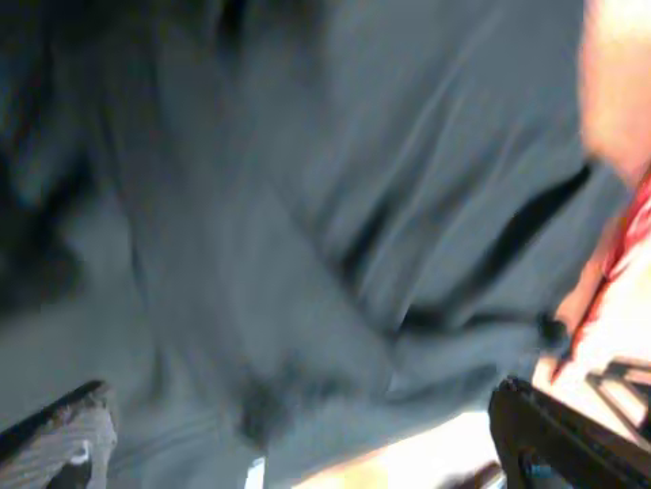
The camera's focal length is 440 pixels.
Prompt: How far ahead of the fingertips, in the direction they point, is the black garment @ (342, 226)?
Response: The approach depth from the fingertips to the black garment @ (342, 226) is about 10.2cm.

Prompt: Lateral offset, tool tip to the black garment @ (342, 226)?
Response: Centering the tool tip on the black garment @ (342, 226) calls for a sideways translation of 1.7cm right.

